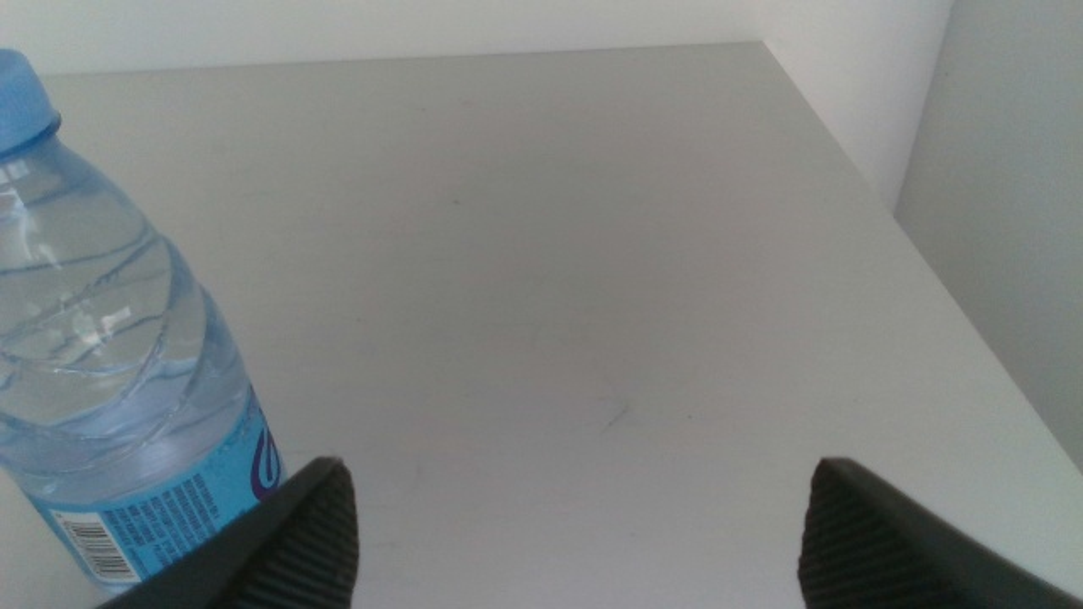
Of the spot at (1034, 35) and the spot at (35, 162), the spot at (1034, 35) is lower.
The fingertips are 12.0 centimetres off the work surface.
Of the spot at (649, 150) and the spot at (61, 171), the spot at (649, 150) is lower.
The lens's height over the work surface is 21.8 centimetres.
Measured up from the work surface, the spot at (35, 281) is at 12.6 centimetres.
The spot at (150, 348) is 10.2 centimetres above the work surface.
